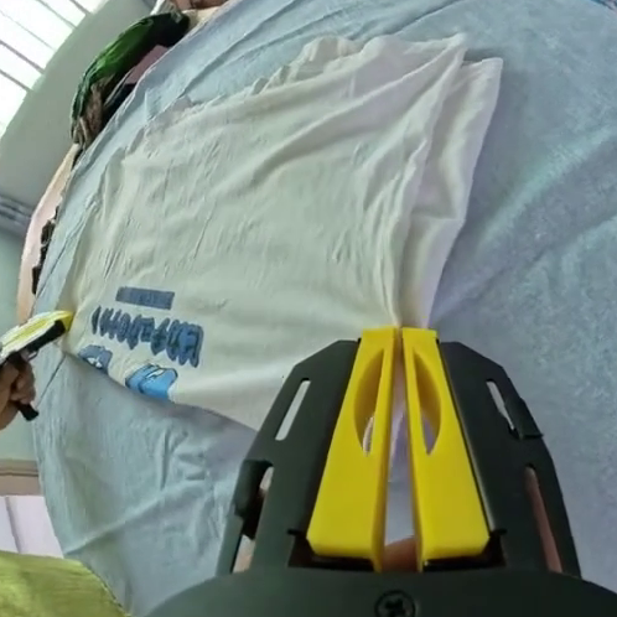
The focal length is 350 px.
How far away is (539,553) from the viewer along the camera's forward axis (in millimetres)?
43

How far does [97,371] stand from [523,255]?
520 millimetres

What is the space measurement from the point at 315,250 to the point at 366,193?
0.192ft

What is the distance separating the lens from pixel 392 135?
0.266m

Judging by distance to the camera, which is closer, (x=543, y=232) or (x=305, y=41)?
(x=543, y=232)

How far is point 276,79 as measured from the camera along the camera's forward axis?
383 mm

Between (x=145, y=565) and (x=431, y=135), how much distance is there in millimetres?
514

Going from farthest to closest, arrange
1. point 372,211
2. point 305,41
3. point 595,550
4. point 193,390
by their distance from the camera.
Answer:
point 305,41
point 193,390
point 372,211
point 595,550

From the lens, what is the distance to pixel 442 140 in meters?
0.234

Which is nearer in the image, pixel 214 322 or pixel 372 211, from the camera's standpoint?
pixel 372 211

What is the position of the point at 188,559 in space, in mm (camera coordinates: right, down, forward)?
(-132, 230, 278)

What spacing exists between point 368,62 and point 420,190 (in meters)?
0.179

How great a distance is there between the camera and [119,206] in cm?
54.6

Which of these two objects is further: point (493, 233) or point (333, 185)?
point (333, 185)

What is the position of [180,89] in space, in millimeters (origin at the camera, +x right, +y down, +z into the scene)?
(-271, -419, 606)

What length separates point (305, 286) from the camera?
269mm

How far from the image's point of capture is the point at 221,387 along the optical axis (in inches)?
11.42

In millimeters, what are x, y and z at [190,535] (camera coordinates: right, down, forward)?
(-125, 205, 282)

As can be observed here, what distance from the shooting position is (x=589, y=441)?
0.452 ft

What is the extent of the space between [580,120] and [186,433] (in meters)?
0.425

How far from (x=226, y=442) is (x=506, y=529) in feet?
0.857

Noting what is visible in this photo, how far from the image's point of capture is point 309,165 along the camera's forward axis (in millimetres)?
307

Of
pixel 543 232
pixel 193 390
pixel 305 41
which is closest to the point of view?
pixel 543 232
